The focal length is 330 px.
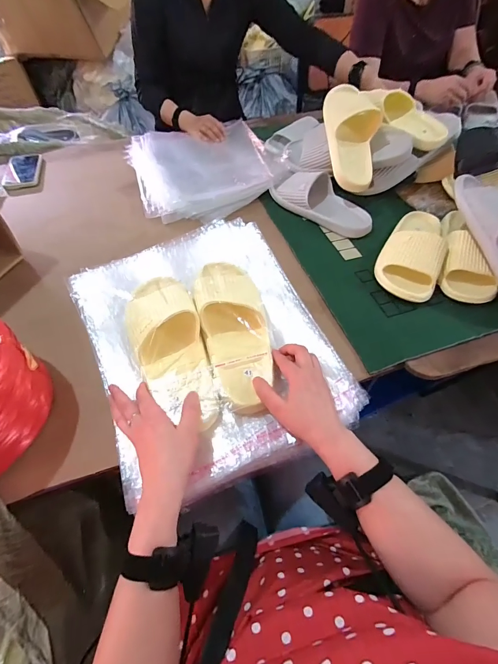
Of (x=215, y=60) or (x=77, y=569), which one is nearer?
(x=77, y=569)

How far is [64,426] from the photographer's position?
490 millimetres

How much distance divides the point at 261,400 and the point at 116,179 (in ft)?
2.532

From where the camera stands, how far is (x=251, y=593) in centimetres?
38.9

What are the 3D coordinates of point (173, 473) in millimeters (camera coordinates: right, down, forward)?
(-84, 156, 366)

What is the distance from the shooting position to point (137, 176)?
88.8 centimetres

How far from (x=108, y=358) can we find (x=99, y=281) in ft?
0.463

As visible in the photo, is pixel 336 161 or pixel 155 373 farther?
pixel 336 161

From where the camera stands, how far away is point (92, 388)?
1.788 feet

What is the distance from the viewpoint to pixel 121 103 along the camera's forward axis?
2313 millimetres

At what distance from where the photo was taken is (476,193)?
1.979 ft

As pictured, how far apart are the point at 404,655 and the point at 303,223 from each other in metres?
0.714

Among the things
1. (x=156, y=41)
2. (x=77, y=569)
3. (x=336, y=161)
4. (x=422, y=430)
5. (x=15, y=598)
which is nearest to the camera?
(x=15, y=598)

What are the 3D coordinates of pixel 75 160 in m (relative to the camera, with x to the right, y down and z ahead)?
(-0.507, -0.502, 0.968)

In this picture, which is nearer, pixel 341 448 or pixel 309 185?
pixel 341 448

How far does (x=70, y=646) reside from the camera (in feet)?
1.506

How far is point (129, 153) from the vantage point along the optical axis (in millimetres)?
966

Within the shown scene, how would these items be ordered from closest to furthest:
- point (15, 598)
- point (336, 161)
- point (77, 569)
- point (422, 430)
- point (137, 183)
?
point (15, 598)
point (77, 569)
point (336, 161)
point (137, 183)
point (422, 430)

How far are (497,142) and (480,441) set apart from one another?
101.8 cm

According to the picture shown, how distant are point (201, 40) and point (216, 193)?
0.675 meters

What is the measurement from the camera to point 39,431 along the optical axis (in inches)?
18.65

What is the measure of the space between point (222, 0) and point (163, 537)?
1.399 metres

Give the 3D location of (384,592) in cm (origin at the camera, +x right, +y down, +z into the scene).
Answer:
(14.8, 28.4, 36.1)
